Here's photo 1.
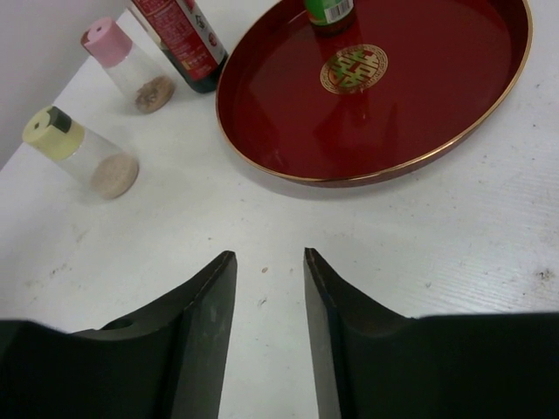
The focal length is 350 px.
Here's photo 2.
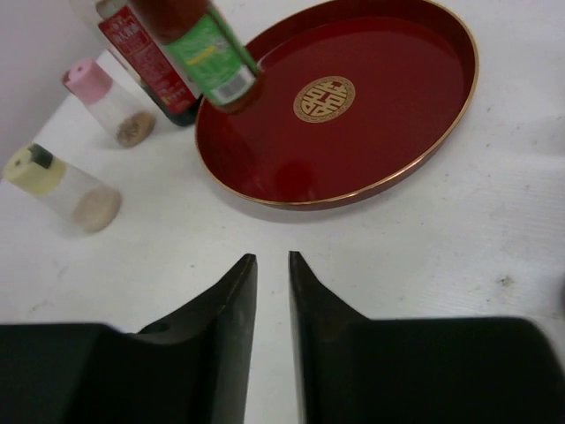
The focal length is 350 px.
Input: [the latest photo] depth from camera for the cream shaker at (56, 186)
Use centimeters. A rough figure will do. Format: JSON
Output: {"answer_cm": 36}
